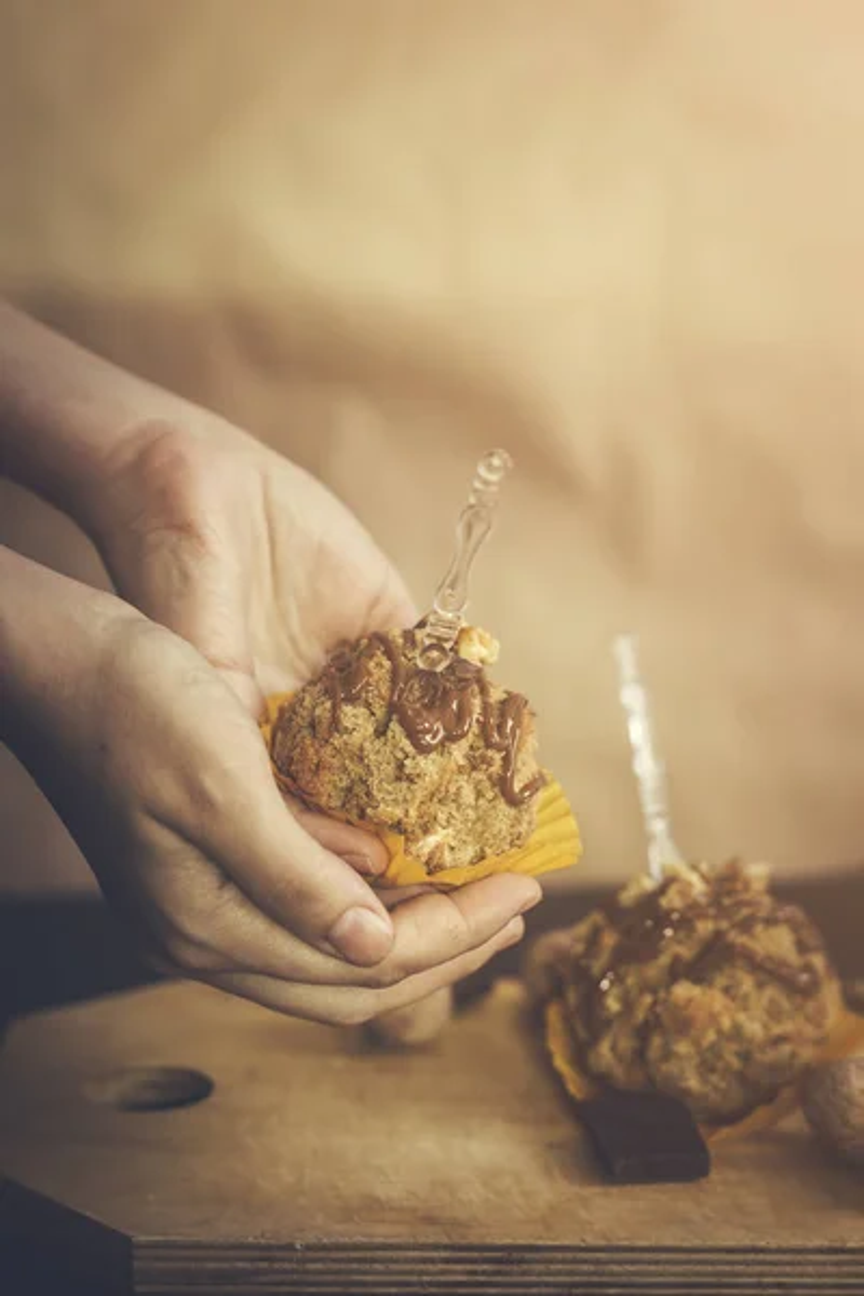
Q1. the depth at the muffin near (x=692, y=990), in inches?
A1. 18.6 inches

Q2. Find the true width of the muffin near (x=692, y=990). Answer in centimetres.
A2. 7.3 centimetres

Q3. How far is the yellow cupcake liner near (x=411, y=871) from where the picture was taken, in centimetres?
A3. 42.6 centimetres

